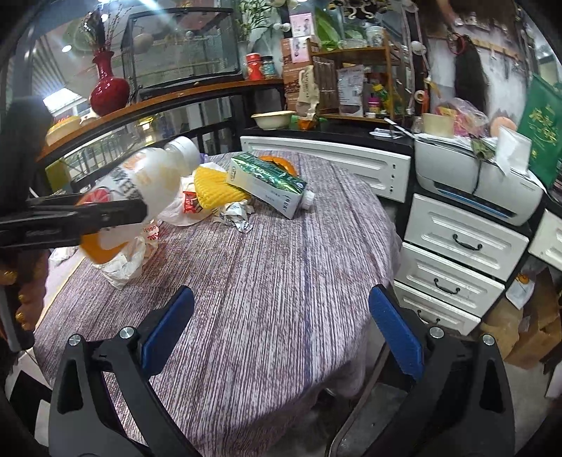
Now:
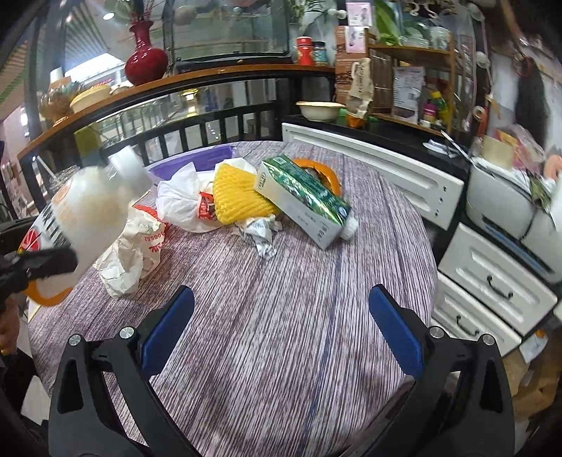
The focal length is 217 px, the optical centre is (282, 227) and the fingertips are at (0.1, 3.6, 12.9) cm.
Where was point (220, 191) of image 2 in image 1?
[201, 185]
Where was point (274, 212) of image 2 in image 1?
[246, 197]
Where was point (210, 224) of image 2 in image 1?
[195, 217]
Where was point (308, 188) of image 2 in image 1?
[270, 172]
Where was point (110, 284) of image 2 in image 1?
[114, 276]
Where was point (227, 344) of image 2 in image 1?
[225, 295]
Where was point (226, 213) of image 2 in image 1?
[208, 199]
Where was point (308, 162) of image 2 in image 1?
[268, 158]
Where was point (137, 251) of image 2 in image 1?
[139, 238]
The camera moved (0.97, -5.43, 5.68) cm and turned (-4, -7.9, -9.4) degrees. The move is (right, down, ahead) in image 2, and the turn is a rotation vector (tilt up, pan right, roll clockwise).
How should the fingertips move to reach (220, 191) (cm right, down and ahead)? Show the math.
Same point in image 1: (201, 185)
Lens distortion: too large to triangulate
Estimated depth ≈ 25.6 cm
Right of the camera ≈ -7.5 cm
Down from the camera ≈ -4.4 cm
Offset = (right, down, depth) - fingertips = (-7.5, -4.4, 25.6) - (0.1, 3.6, 12.9) = (-7.6, -8.0, 12.7) cm
Between the fingers? no
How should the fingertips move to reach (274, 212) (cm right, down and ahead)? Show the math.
Same point in image 1: (246, 197)
Lens distortion: small
Without the rotation = (246, 197) rotated by (4, 7.9, 9.4) degrees = (282, 179)
Parallax in y = 179 - 212 = -33 px
Pixels from centre = 179 - 227 = -48 px
Depth = (focal length * move down - pixels from centre * move ahead) / parallax = (217 * (-5.43) - (-48) * 5.68) / (-33) = (-1178.31 - (-272.64)) / (-33) = -905.67 / (-33) = 27.4 cm
Right of the camera = (x - centre x) * depth / focal length = (274 - 282) * 27.4 / 217 = -1.0 cm
Down from the camera = (y - centre y) * depth / focal length = (212 - 227) * 27.4 / 217 = -1.9 cm
Offset = (right, down, depth) - fingertips = (-1.0, -1.9, 27.4) - (0.1, 3.6, 12.9) = (-1.1, -5.5, 14.5) cm
Between the fingers? no
